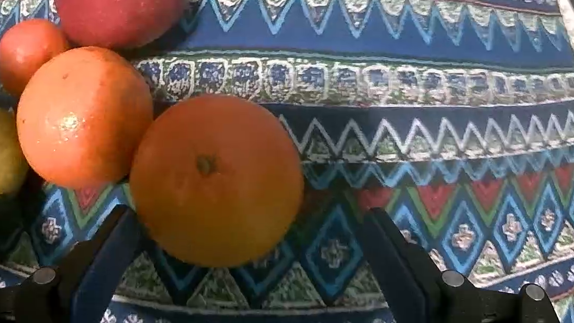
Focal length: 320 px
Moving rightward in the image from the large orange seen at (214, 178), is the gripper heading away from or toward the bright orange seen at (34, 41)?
away from
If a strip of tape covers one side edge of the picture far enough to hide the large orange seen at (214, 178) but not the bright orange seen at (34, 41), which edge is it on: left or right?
right
